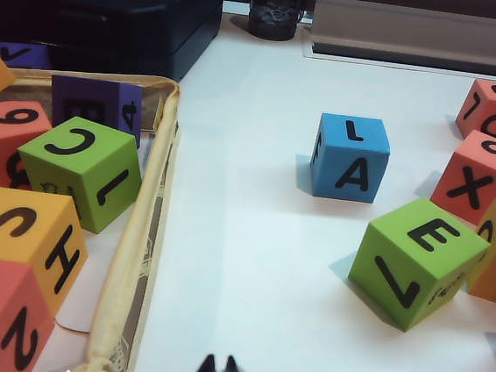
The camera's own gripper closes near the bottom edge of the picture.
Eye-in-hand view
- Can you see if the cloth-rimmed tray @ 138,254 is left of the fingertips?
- yes
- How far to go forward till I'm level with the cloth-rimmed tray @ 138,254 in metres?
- 0.099 m
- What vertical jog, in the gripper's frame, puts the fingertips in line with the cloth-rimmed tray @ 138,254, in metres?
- 0.037 m down
